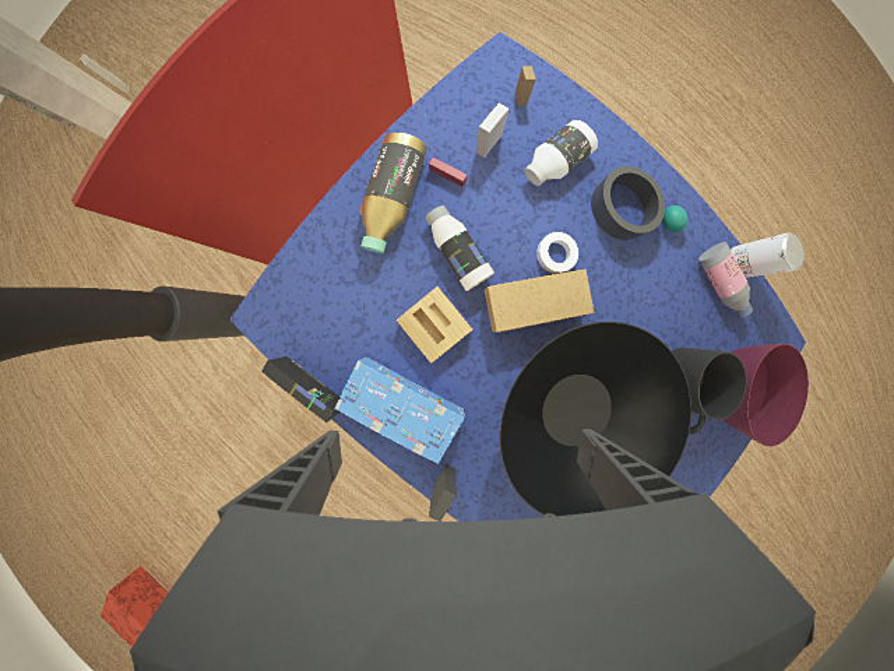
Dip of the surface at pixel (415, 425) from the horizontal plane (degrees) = 0 deg
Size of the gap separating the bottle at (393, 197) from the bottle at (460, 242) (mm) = 23 mm
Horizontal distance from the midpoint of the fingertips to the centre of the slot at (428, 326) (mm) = 60 mm
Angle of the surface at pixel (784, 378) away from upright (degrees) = 7 deg
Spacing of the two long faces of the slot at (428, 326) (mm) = 14 mm
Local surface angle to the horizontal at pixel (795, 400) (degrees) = 85 deg
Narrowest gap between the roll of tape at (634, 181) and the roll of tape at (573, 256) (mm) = 54 mm
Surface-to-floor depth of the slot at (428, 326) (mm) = 20 mm
